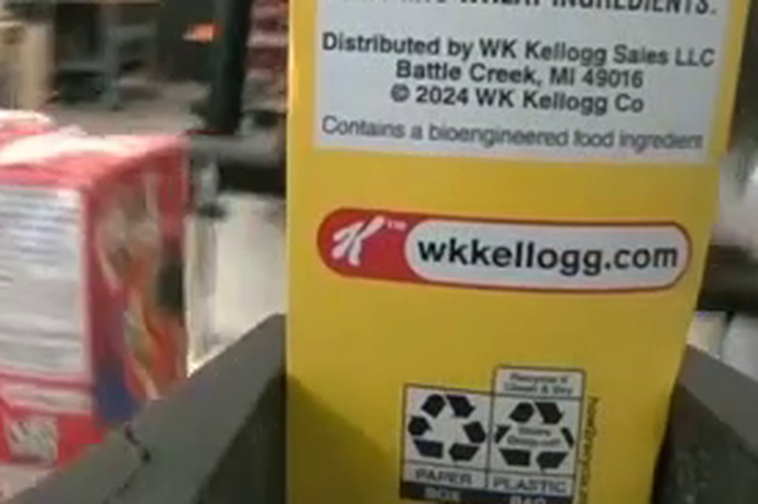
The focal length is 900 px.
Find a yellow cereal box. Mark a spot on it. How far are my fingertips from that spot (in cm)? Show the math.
Where the fingertips would meet: pixel (457, 354), depth ≈ 11.0 cm
Yellow cereal box: pixel (519, 166), depth ≈ 8.1 cm
Forward = object depth - fingertip depth = 8.1 - 11.0 = -2.9 cm
Right of the fingertips ≈ 0.3 cm
Down from the fingertips ≈ -2.2 cm
Total distance = sqrt(forward^2 + right^2 + down^2) = sqrt((-2.9)^2 + 0.3^2 + (-2.2)^2) = 3.7 cm
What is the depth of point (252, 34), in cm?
113.8
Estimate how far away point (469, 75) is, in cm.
8.0
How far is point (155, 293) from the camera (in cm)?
29.5
